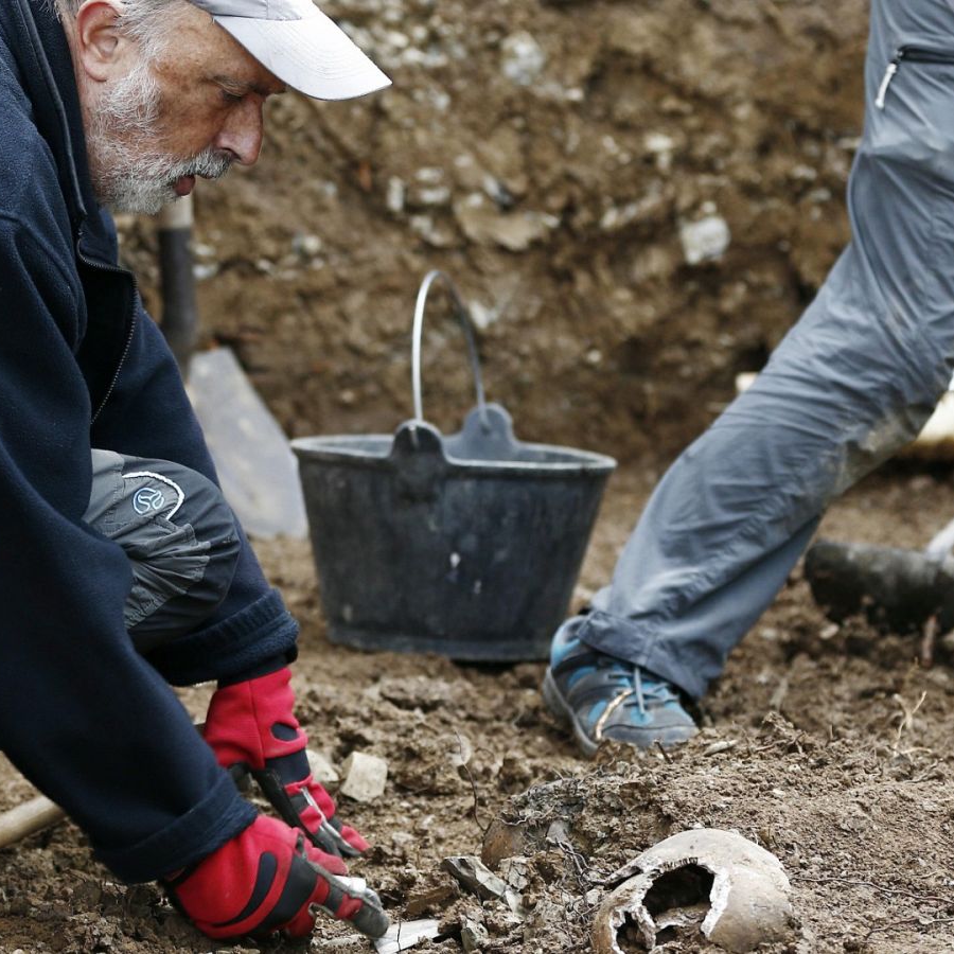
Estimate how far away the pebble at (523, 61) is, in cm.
515.6
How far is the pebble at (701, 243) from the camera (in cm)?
523.0
